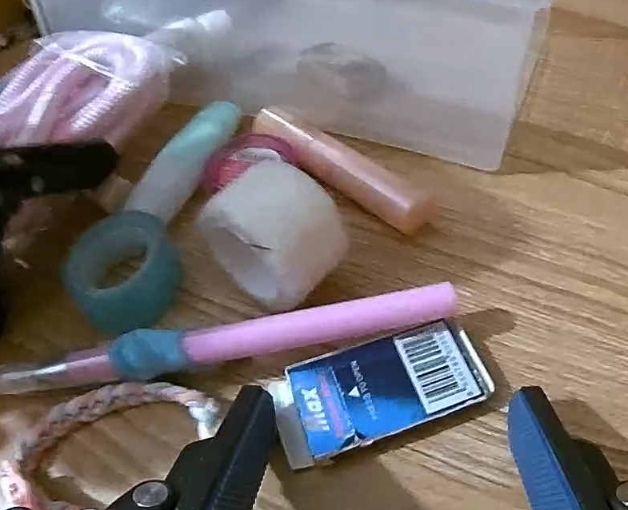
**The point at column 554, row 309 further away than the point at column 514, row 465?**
yes

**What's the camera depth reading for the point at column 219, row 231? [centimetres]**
about 13.6 cm

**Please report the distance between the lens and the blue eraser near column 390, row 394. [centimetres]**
about 12.0 cm

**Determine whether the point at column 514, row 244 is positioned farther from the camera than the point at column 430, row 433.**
yes

